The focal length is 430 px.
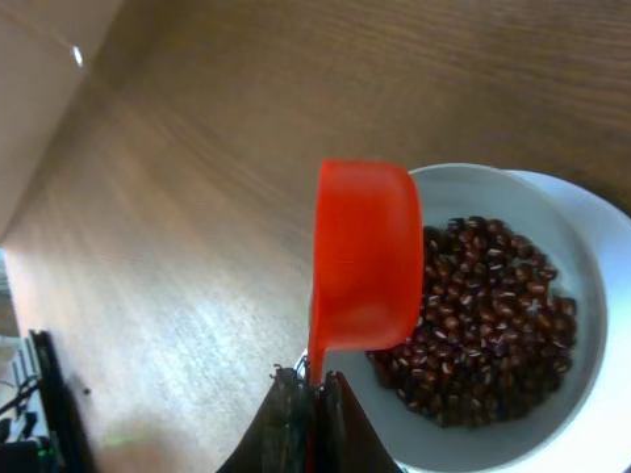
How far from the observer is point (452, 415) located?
0.184 meters

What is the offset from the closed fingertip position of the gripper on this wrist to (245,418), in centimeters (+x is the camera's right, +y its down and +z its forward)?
(-5.3, 10.2, 22.6)

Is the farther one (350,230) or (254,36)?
(254,36)

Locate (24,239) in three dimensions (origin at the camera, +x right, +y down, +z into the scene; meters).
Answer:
(-0.506, 0.006, 0.741)

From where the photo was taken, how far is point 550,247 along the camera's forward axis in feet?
0.573

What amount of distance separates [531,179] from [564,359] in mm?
85

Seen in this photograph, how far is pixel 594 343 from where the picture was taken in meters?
0.146

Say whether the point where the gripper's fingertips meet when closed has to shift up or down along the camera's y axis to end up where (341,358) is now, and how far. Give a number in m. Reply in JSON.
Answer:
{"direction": "down", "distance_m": 0.022}

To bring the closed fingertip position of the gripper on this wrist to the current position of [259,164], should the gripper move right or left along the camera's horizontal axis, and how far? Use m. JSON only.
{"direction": "left", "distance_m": 0.052}

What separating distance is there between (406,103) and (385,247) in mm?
233

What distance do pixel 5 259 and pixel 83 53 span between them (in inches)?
15.62

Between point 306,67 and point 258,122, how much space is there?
0.227ft

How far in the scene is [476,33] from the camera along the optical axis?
0.290 metres

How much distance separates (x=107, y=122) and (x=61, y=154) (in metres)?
0.155

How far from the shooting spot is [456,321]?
0.629 feet

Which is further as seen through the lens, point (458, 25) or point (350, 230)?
point (458, 25)

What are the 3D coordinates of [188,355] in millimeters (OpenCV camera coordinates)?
(-113, 106, 381)

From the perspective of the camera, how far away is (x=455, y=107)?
28.4 centimetres

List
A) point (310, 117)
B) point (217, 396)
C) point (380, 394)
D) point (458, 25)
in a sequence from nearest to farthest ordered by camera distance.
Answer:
1. point (380, 394)
2. point (458, 25)
3. point (217, 396)
4. point (310, 117)

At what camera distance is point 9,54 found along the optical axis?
27.32 inches

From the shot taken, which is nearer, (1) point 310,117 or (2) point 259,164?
(1) point 310,117

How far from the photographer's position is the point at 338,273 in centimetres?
10.4

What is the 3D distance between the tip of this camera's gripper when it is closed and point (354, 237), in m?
0.037

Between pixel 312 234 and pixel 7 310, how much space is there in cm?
240.1

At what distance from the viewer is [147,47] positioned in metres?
0.636

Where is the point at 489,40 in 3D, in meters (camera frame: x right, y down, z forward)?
(0.117, -0.132, 0.282)

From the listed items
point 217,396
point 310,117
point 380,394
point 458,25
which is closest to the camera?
point 380,394
